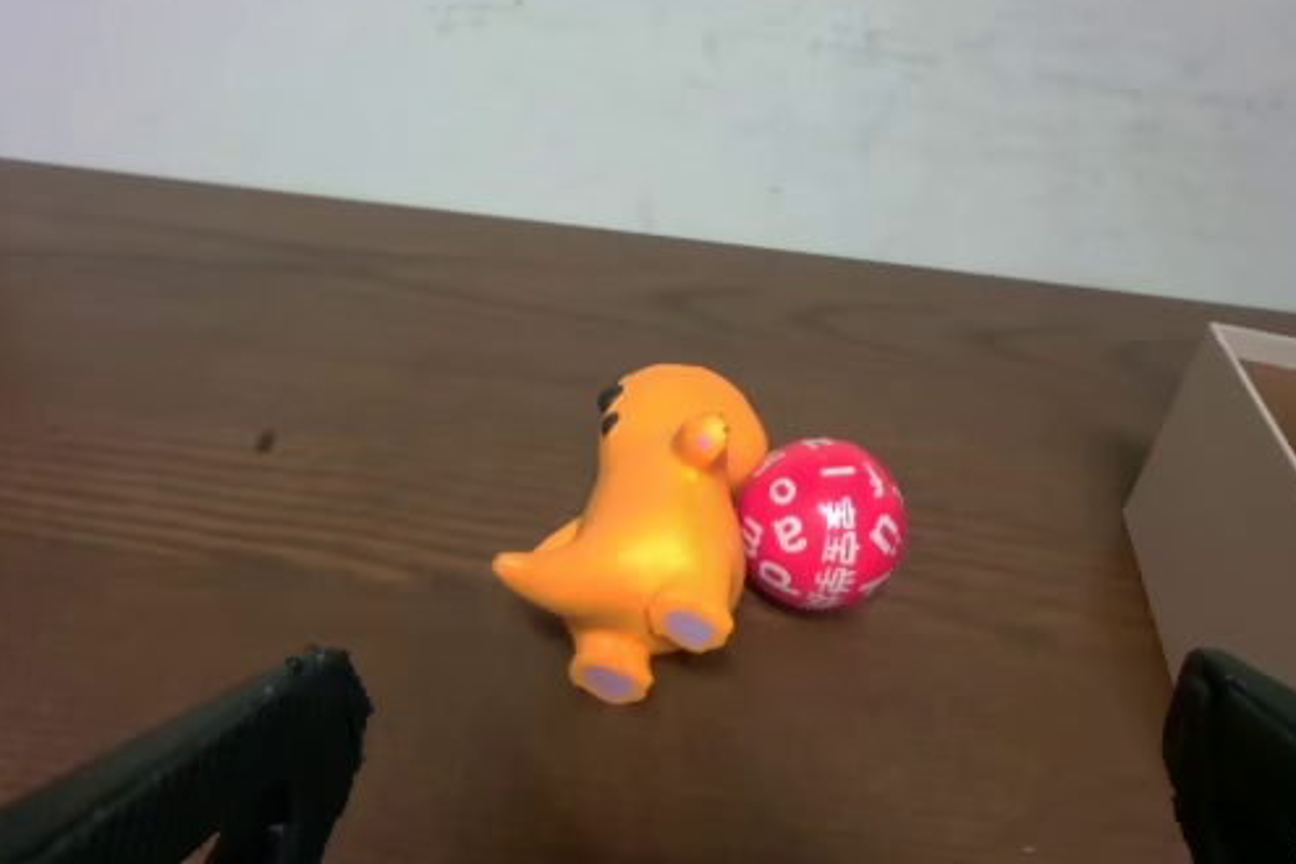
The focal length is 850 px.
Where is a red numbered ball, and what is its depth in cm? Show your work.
Location: (823, 511)
Endpoints: (822, 441), (822, 608)
Size in pixels = 608 - 441 = 167 px
True size ≈ 5.9 cm
Depth = focal length × true size / size in pixels = 850 × 5.9 / 167 = 30.0 cm
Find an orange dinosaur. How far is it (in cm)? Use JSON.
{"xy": [634, 572], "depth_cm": 25.3}
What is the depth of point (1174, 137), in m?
0.563
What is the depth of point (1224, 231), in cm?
59.8
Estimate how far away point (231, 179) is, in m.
0.597
